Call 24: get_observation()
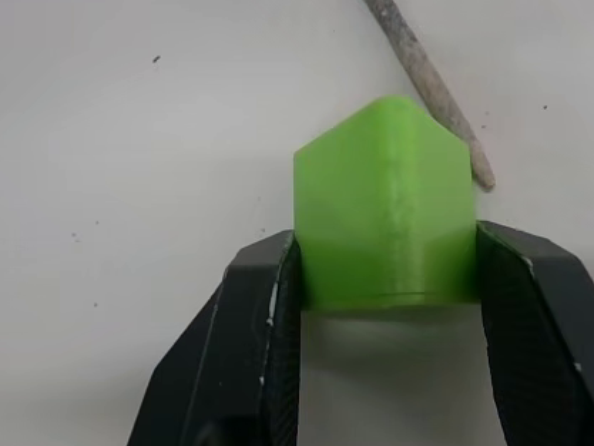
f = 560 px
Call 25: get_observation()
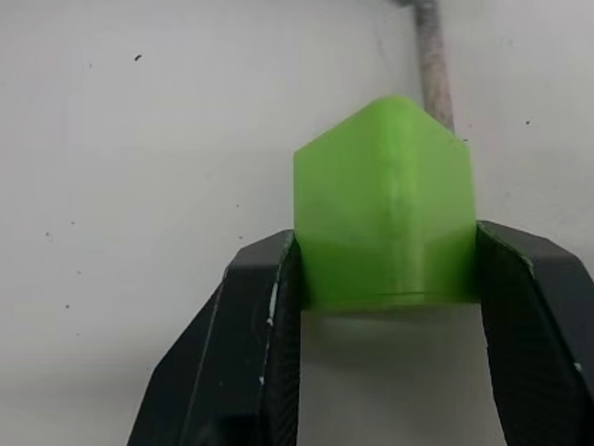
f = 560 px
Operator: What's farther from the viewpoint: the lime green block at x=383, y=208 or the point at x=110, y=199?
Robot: the point at x=110, y=199
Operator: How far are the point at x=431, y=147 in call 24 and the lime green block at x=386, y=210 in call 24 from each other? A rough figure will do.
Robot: approx. 14 mm
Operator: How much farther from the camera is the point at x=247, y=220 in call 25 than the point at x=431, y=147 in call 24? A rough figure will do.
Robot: 25 mm
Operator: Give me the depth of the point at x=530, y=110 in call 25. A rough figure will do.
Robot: approx. 108 mm
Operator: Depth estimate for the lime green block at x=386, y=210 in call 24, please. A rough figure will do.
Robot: approx. 76 mm
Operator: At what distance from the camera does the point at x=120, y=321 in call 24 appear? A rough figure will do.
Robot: approx. 106 mm
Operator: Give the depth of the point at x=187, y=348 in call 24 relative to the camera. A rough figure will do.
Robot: approx. 69 mm
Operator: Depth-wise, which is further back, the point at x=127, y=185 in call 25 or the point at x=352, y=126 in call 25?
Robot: the point at x=127, y=185 in call 25
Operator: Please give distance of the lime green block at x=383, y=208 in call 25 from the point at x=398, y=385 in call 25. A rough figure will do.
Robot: approx. 33 mm
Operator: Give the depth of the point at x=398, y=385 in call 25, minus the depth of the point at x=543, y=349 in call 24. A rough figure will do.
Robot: 28 mm
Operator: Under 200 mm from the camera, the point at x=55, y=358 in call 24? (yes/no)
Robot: yes
